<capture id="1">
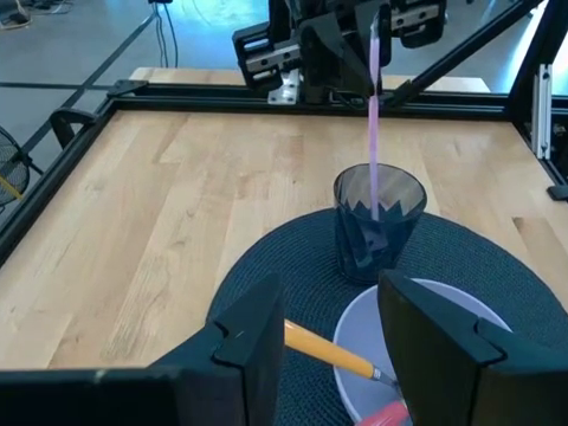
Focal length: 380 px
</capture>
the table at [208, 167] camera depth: 22.9 in
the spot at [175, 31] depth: 125.7 in
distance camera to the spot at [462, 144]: 24.5 in
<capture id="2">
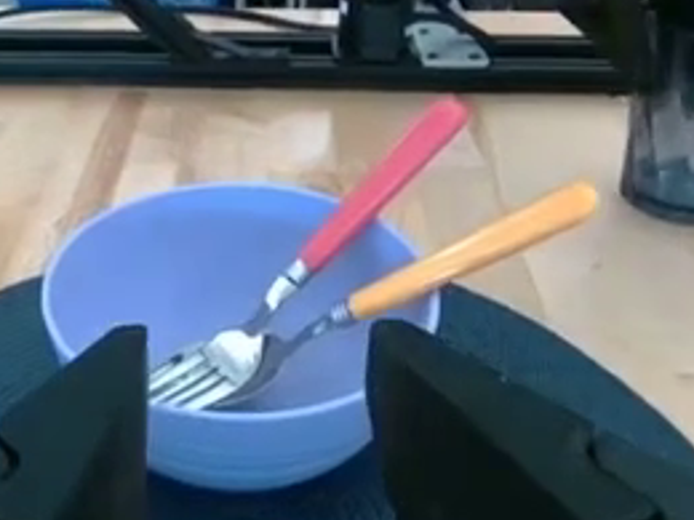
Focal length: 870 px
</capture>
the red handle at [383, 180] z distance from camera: 14.6 in
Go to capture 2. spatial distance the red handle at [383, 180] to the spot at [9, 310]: 7.7 in
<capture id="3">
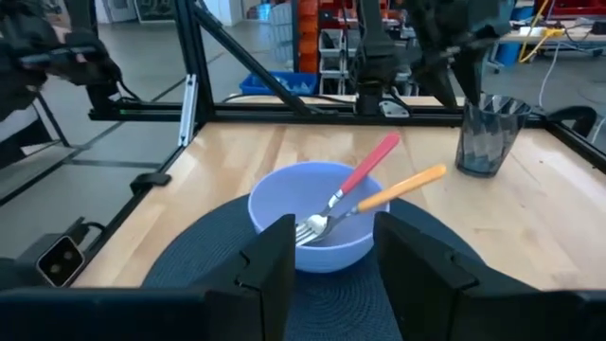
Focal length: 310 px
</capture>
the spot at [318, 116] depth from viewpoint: 26.0 in
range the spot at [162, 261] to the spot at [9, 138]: 96.2 in
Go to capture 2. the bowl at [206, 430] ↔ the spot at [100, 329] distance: 3.7 in
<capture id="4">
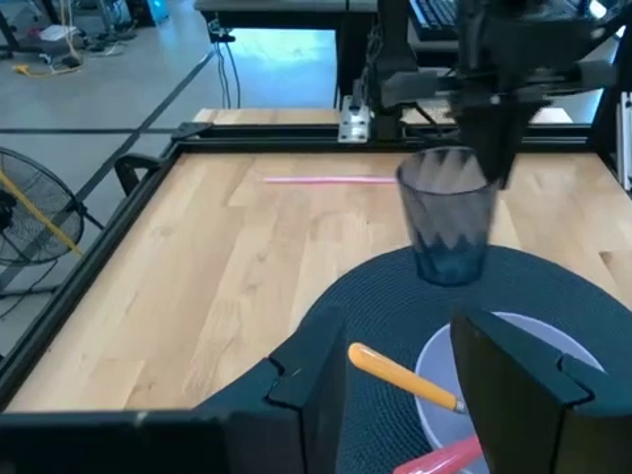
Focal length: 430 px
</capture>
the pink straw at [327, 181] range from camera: 26.6 in
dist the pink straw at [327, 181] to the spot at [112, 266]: 12.7 in
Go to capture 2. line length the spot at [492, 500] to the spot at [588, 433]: 0.4 in
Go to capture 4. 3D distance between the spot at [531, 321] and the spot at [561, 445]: 12.9 in
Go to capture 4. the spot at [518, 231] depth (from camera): 21.5 in
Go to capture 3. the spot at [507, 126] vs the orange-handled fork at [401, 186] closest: the orange-handled fork at [401, 186]
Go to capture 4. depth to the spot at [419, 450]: 13.7 in
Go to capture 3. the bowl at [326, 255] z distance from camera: 10.8 in
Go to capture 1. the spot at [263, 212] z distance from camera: 20.2 in
